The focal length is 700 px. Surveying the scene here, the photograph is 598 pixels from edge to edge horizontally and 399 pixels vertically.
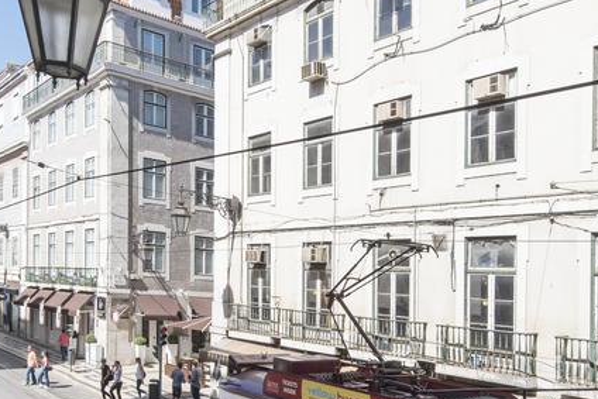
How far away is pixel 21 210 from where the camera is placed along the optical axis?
41569 millimetres

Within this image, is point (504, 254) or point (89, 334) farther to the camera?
point (89, 334)

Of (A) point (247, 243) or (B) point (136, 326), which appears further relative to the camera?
(B) point (136, 326)

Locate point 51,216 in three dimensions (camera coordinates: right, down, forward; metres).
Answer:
(-13.55, 0.99, 37.74)

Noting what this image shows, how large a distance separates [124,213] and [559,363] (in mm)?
23104

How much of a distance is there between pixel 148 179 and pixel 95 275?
533 centimetres

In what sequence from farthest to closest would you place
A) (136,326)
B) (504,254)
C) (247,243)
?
(136,326)
(247,243)
(504,254)

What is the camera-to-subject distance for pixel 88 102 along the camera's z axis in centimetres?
3488

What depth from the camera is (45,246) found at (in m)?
38.3

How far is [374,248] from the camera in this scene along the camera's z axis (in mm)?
18469

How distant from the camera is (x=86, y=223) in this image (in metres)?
34.0

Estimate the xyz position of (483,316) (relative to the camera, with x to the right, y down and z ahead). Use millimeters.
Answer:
(4161, 2720, 16133)

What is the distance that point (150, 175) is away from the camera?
34366 mm

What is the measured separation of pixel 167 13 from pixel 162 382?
758 inches

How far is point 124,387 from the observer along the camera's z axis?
27.5 metres

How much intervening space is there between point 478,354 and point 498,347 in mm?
455

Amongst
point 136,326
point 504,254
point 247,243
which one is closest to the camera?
point 504,254

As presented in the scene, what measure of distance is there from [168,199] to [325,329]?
1703 cm

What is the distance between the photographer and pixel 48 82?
40.2 meters

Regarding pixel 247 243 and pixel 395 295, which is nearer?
pixel 395 295

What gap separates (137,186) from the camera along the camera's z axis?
33.4m

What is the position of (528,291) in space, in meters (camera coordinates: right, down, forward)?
(4.82, 2.00, 15.14)

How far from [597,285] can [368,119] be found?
767cm
